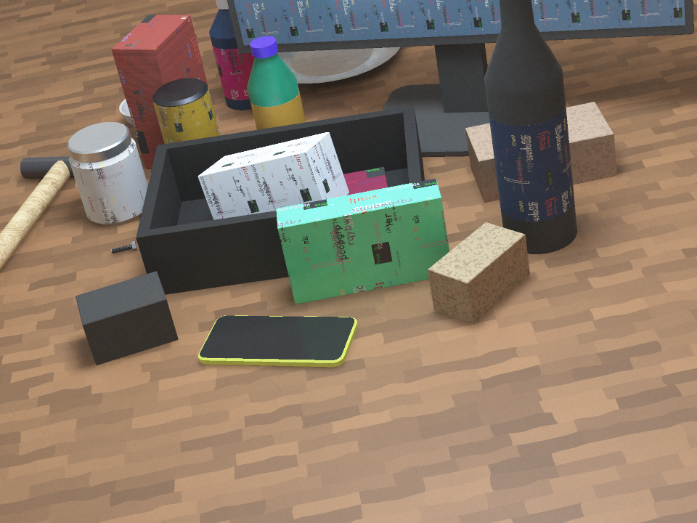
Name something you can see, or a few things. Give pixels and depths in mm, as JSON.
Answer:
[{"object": "monitor", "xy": [451, 40], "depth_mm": 1606}, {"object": "box", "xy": [479, 272], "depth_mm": 1309}]

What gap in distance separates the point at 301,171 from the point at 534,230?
25.0cm

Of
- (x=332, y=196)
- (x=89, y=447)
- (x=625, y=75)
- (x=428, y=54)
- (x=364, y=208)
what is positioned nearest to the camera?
(x=89, y=447)

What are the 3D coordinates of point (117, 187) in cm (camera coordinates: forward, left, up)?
(157.3, 26.4, 8.4)

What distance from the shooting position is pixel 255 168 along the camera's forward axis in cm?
145.9

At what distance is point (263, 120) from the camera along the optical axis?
62.22 inches

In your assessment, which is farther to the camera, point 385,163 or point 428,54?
point 428,54

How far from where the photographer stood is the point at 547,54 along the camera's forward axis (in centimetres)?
130.9

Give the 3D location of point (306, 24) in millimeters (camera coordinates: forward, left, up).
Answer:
(1641, 51, 283)

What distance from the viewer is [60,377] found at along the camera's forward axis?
1.368 m

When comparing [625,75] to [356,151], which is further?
[625,75]

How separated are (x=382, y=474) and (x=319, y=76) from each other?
78.5 cm

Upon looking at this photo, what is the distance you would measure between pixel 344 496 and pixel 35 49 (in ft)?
3.828

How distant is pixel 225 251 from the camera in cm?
143.2

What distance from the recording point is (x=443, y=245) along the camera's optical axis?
138.1 cm

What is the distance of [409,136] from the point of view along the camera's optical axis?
1503mm

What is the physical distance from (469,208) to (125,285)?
0.384 metres

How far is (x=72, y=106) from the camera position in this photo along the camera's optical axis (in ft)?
6.220
